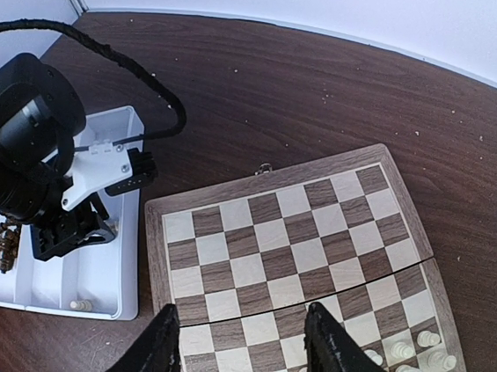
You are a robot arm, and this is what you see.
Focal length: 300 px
Please say if the white tray near (98,273) is on the left or right of the tool. left
Please say if the white pawn near (428,339) is on the left or right of the tool. right
Please say if the cream-white pawn near (401,350) is on the left or right of the tool. right
How far must the jaws travel forward to reach the level of the cream-white pawn near (401,350) (meters)? Round it. 0.06
on the wrist cam picture how far up or down is the cream-white pawn near (401,350) from where the fingers aim
I need it in meters. Round it. Count up as positive. -0.16
How far back from the lens is the white tray near (98,273) (meters)? Round it. 0.31
How far forward until the jaws are level with the white pawn near (428,339) (meters)? Round it. 0.06
